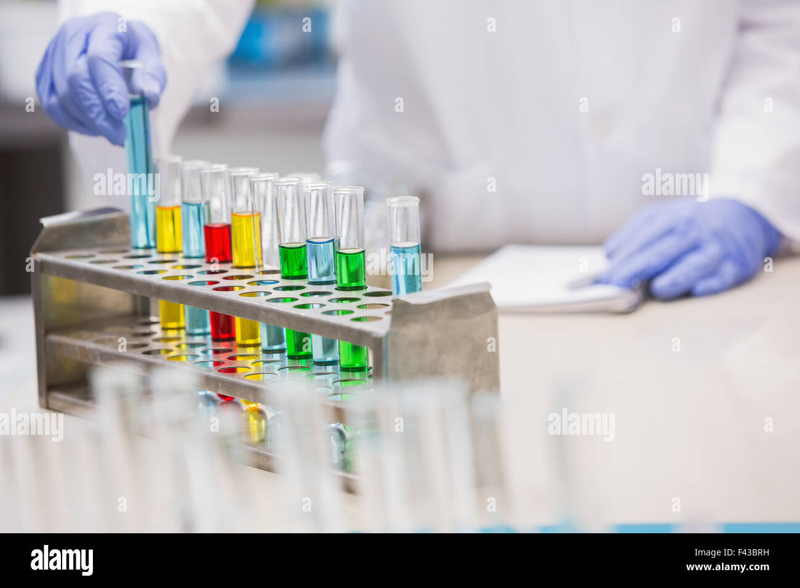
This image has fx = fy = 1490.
<question>Longest visible extent of the yellow liquid test tube @ [170, 230]?
A: 6.3 centimetres
B: 11.9 centimetres
C: 22.4 centimetres</question>
<answer>B: 11.9 centimetres</answer>
<question>Work out how long the metal test tube rack @ [127, 285] is.
A: 6.7 centimetres
B: 10.9 centimetres
C: 29.4 centimetres
D: 17.9 centimetres</question>
<answer>C: 29.4 centimetres</answer>
<question>i need the depth for the metal test tube rack @ [127, 285]
A: 95.3 centimetres
B: 202.7 centimetres</question>
<answer>A: 95.3 centimetres</answer>
<question>gripper aperture needed for the green liquid test tube @ [351, 264]?</question>
<answer>1.7 centimetres</answer>
